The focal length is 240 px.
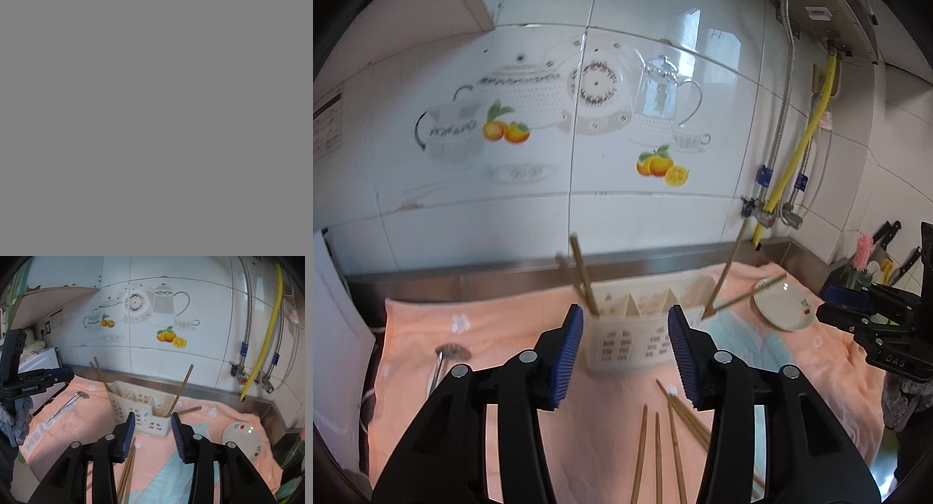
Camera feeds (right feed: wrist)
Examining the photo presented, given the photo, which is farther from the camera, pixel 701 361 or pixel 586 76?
pixel 586 76

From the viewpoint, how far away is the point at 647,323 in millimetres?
274

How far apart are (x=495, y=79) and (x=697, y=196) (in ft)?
1.261

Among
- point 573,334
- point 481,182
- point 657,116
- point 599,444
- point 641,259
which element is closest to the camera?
point 573,334

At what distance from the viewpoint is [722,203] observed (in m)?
0.455

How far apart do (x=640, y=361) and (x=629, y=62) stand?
42.9cm

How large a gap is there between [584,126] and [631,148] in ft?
0.258

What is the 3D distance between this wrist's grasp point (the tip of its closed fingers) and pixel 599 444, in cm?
24.4

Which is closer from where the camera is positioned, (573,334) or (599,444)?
(573,334)

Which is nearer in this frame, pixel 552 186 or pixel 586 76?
pixel 586 76

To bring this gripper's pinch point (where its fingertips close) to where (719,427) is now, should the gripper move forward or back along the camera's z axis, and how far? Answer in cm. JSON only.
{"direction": "back", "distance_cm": 8.4}

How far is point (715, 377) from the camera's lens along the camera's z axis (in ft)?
0.228

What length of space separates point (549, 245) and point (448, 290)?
0.198m

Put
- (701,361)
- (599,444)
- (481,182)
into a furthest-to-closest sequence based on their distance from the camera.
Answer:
(481,182)
(599,444)
(701,361)

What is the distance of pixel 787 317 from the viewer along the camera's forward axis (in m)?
0.465

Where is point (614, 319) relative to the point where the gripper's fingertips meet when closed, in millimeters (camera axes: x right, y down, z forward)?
(-12, 42, 128)

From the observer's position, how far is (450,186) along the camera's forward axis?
261 millimetres

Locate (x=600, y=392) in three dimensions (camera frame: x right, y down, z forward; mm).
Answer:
(-36, 208, 306)

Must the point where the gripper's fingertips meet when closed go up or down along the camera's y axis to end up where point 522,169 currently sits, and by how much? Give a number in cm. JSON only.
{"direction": "up", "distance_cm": 14.6}

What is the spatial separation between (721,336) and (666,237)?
0.744 ft

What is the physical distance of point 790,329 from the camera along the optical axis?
0.422 meters

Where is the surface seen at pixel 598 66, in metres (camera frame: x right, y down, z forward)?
(-0.036, -0.244, 0.248)

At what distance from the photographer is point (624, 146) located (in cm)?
32.7

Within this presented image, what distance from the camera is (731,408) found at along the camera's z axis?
0.171 ft

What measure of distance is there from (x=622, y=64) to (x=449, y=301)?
461 millimetres

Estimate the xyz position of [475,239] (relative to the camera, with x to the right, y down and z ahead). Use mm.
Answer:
(-231, -17, 318)

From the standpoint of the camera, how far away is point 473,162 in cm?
25.9
